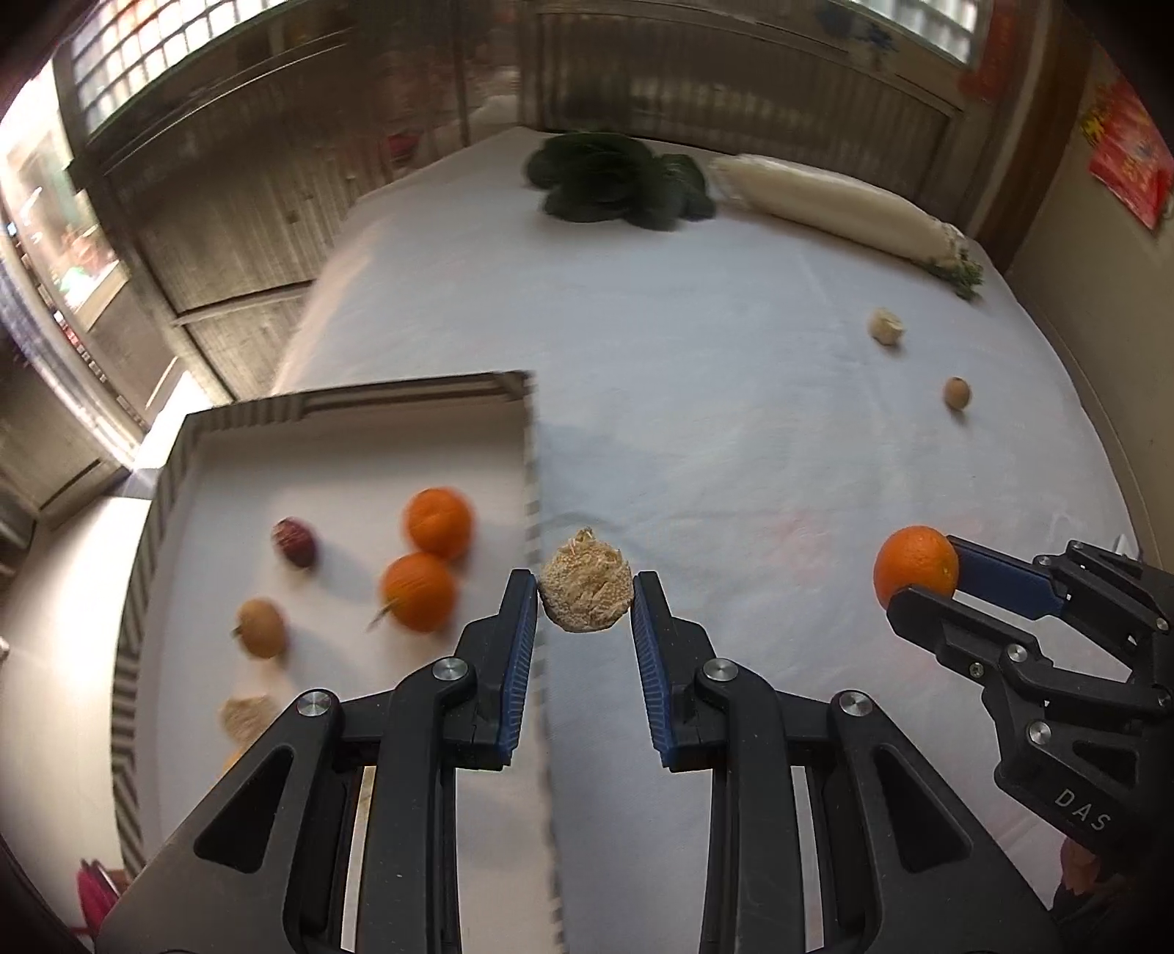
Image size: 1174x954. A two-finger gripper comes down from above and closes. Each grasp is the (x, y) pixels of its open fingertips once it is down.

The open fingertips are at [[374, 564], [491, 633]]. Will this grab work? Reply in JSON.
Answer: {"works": true}

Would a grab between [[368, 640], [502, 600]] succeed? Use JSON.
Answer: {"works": true}

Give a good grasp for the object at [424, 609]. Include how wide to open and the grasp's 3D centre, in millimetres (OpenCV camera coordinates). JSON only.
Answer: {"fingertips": [[384, 649], [467, 557]], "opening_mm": 55, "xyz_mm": [-65, 52, 178]}

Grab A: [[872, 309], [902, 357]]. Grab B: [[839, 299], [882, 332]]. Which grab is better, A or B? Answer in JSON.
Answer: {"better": "A", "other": "finger_hits_object"}

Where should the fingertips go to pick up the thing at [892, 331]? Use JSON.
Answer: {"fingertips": [[859, 313], [908, 349]]}

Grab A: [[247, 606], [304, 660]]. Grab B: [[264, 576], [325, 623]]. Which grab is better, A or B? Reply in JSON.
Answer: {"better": "A", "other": "slips"}

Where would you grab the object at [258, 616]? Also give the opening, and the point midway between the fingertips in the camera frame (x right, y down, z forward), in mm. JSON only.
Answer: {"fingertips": [[254, 680], [286, 585]], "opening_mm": 51, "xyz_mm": [-146, 72, 166]}

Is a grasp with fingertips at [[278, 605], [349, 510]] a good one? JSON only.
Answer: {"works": false, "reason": "blocked"}

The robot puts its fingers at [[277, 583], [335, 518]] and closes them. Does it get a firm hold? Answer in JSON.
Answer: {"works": true}

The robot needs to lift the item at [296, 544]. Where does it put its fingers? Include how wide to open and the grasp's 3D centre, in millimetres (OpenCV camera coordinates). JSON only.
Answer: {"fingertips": [[279, 580], [324, 513]], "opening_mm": 42, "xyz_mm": [-138, 33, 191]}

